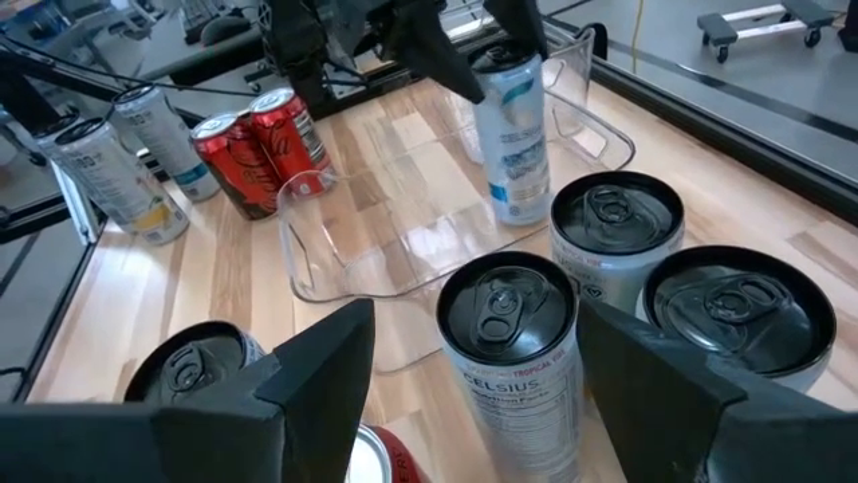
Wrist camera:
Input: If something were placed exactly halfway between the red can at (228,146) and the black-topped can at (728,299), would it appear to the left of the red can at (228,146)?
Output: no
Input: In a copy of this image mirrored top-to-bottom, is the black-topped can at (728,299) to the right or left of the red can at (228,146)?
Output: right
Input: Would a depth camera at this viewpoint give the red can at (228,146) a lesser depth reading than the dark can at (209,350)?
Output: no
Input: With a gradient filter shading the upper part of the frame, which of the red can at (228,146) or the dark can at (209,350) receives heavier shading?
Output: the red can
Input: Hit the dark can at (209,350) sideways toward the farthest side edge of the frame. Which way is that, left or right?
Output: right
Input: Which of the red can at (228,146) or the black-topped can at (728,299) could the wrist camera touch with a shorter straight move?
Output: the black-topped can
